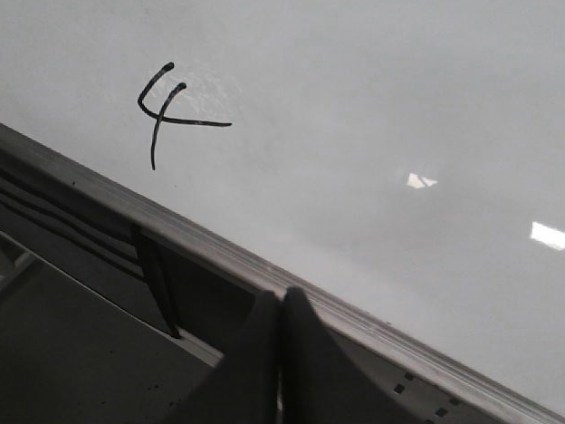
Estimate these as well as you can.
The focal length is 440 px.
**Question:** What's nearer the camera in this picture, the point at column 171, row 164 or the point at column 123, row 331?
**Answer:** the point at column 171, row 164

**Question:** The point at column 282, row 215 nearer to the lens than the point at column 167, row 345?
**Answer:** yes

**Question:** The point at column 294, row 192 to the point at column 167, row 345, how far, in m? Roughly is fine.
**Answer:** 0.94 m

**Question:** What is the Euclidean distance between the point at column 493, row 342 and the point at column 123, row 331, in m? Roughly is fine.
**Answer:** 1.04 m

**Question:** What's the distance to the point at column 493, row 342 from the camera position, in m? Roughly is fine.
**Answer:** 0.24 m

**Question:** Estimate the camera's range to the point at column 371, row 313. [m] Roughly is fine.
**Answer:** 0.27 m

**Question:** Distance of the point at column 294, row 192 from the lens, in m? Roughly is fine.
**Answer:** 0.28 m

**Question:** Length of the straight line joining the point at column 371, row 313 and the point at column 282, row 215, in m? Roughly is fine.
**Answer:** 0.08 m

